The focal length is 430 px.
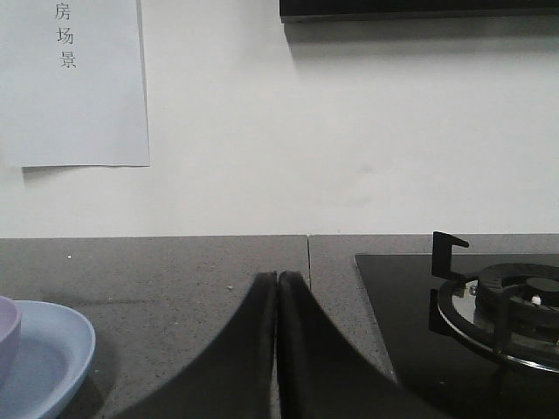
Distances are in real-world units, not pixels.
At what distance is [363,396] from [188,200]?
0.639m

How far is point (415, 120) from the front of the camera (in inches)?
25.76

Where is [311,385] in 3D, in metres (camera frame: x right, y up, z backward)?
(0.005, -0.029, -0.066)

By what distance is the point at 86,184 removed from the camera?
0.675 m

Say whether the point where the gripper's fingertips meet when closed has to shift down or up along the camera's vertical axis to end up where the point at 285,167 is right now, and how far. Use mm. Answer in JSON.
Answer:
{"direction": "up", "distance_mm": 75}

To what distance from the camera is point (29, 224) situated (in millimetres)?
688

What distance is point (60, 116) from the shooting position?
0.644m

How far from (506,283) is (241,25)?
1.570 ft

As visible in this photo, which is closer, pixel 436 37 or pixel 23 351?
pixel 23 351

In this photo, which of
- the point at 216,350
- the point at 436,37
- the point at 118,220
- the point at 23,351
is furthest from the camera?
the point at 118,220

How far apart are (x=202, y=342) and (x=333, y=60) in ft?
1.448

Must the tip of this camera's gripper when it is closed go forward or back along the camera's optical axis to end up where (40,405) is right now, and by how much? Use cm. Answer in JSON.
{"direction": "forward", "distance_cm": 16.4}

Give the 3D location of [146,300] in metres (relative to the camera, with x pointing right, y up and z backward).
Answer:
(-0.143, -0.113, -0.466)

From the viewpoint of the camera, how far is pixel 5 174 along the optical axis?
26.12 inches

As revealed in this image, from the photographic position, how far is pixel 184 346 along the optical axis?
372mm

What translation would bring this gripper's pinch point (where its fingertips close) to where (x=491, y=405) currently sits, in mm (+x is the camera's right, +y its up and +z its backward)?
(140, -109, -168)

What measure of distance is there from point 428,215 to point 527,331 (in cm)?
34.4

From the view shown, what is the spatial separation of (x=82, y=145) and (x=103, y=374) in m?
0.415

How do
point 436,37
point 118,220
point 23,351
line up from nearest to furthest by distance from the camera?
1. point 23,351
2. point 436,37
3. point 118,220

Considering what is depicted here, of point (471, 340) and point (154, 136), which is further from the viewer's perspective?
point (154, 136)

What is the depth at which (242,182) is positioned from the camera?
0.676 metres

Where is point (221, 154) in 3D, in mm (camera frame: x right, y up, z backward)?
(-90, 64, -667)

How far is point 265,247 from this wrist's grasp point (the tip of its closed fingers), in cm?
49.9

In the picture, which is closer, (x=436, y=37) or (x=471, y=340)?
(x=471, y=340)

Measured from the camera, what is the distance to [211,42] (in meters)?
0.634

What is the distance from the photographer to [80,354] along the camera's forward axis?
0.334 metres

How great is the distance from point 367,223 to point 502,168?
0.219 m
